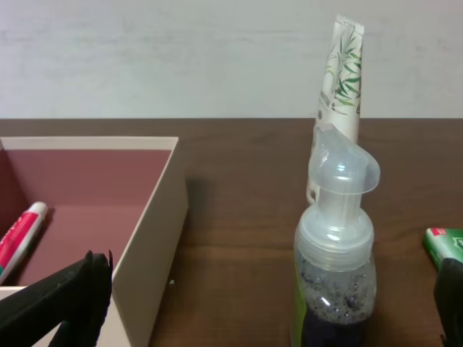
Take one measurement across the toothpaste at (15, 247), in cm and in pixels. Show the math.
Actual size: about 2.5 cm
Edge pixels: (2, 238), (24, 253)
Size in the image = sqrt((24 - 2)^2 + (253 - 238)^2) = 27 px
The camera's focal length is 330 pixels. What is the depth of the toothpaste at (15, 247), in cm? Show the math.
Distance = focal length * actual size / size in the image = 330 * 2.5 / 27 = 30.6 cm
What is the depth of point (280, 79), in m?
0.582
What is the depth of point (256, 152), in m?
0.508
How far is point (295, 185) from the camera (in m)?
0.433
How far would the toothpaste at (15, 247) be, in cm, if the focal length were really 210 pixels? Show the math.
Distance = focal length * actual size / size in the image = 210 * 2.5 / 27 = 19.4 cm
